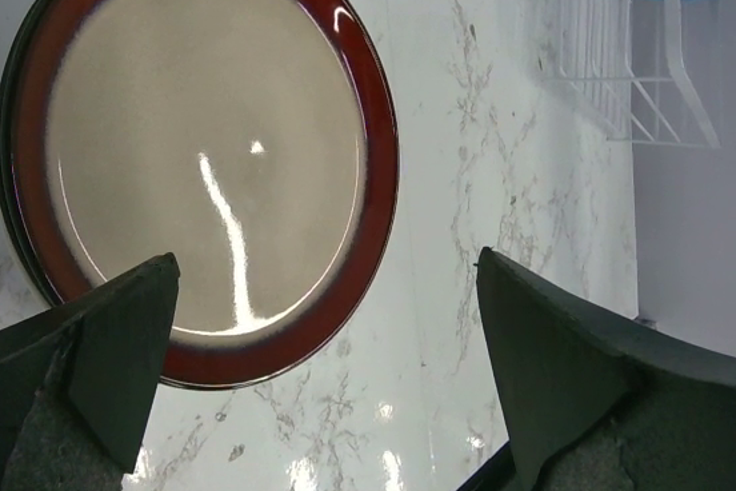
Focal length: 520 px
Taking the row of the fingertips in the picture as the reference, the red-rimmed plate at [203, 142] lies above it.
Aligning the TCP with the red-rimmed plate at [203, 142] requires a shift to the left.
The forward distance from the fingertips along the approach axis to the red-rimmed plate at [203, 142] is 0.089 m.
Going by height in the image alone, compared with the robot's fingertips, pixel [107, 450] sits lower.
